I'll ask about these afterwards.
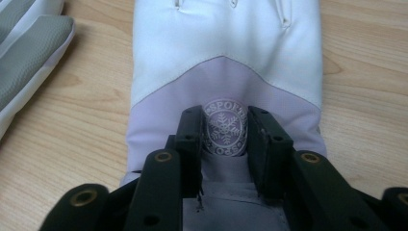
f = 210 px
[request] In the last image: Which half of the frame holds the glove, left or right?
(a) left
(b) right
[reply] (a)
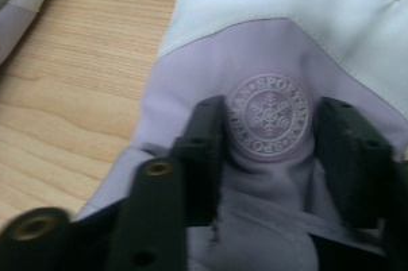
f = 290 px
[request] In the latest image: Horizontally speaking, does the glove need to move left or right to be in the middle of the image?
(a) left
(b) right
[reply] (a)
